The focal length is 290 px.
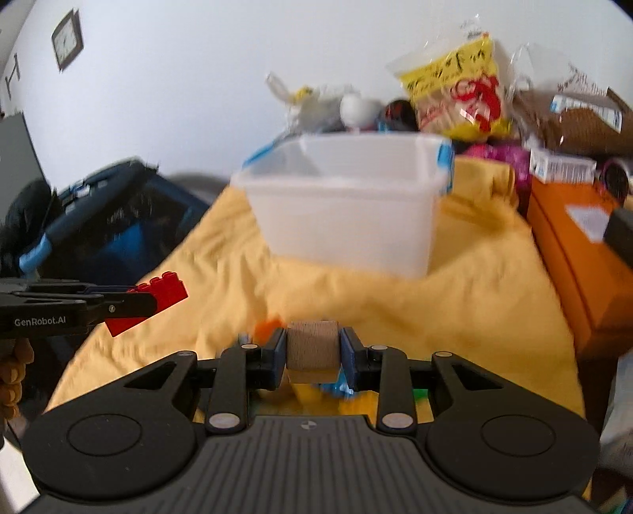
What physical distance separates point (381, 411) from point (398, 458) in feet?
0.05

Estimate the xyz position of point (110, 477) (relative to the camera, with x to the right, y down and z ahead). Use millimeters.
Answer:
(-36, 38, 32)

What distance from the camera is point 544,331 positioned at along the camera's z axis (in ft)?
0.79

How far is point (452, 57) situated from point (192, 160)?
0.95 meters

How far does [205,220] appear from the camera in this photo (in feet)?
1.90

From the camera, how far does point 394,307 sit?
329 millimetres

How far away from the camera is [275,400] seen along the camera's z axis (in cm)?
24.9

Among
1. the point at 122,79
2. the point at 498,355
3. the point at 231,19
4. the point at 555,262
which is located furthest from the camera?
the point at 122,79

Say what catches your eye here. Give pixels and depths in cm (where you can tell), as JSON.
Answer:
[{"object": "dark blue bag", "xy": [99, 222], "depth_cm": 53.9}, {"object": "red brick", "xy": [162, 295]}, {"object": "bin", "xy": [348, 210], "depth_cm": 32.8}, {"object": "brown cube", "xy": [313, 350], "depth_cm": 13.0}]

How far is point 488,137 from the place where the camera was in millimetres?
468

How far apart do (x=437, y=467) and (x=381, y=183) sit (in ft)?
0.89

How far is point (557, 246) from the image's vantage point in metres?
0.30

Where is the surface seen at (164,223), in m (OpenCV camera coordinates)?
(-0.547, -0.155, 0.980)

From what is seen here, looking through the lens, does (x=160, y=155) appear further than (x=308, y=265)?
Yes

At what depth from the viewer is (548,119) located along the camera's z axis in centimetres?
30.3

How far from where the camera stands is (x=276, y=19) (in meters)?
0.60

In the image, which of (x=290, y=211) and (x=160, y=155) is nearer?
(x=290, y=211)

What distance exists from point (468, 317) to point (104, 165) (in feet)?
5.32
